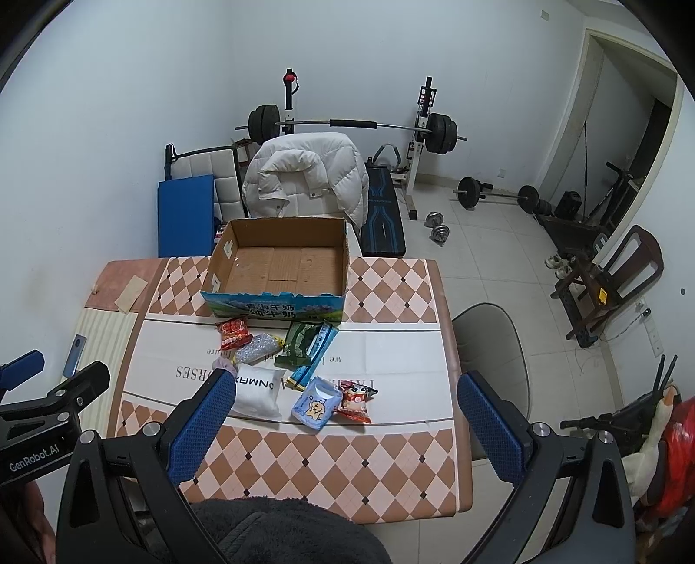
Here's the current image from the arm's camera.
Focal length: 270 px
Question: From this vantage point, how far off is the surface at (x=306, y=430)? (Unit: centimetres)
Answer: 50.4 centimetres

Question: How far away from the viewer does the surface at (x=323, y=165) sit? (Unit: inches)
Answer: 45.3 inches

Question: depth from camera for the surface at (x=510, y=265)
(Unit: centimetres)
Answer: 181.9 centimetres

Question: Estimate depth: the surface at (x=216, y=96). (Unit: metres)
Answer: 1.315 metres

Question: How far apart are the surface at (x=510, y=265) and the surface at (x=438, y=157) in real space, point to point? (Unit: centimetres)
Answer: 118.3 centimetres

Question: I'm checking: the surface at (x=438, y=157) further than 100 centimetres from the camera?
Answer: yep

